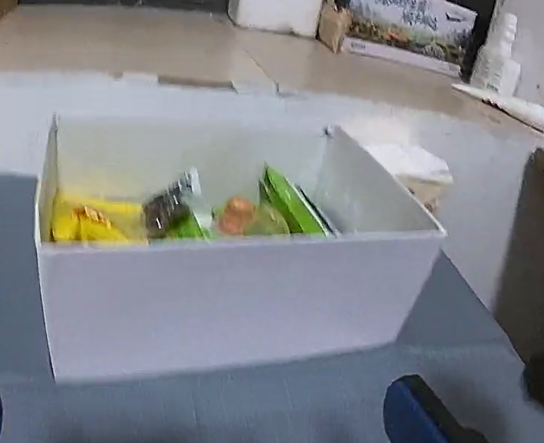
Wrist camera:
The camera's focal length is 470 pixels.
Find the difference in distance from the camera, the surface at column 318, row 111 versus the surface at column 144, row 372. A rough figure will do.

Just about 10 inches.

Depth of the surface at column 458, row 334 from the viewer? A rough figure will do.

Its depth is about 17 inches.

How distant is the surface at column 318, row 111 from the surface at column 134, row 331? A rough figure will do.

About 15 inches apart.

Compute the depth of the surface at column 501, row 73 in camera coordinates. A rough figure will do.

31 inches from the camera.

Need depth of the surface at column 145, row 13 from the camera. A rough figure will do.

Its depth is about 33 inches.

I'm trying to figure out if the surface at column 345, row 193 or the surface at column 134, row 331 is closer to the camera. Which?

The surface at column 134, row 331 is closer.

